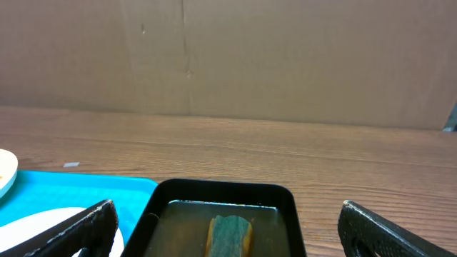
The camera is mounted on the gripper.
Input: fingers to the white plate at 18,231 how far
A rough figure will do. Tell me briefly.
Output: 330 mm from the fingertips.
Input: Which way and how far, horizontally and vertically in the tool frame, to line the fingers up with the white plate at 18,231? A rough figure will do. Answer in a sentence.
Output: To center the white plate at 18,231 on the tool axis, the gripper moves 256 mm to the left and 162 mm down.
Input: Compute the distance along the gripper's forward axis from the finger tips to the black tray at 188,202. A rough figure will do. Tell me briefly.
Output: 192 mm in the pointing direction.
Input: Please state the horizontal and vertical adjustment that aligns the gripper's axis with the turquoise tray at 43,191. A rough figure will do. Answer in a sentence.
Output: Move 287 mm to the left and 169 mm down.
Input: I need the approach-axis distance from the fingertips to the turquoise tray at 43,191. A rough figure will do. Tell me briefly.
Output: Something like 211 mm.
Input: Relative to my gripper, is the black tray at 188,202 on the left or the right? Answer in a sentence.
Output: Pretty sure it's left.
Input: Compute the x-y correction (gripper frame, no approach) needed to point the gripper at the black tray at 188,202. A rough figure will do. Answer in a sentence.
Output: The in-plane displacement from the gripper axis to the black tray at 188,202 amounts to 58 mm to the left and 170 mm down.
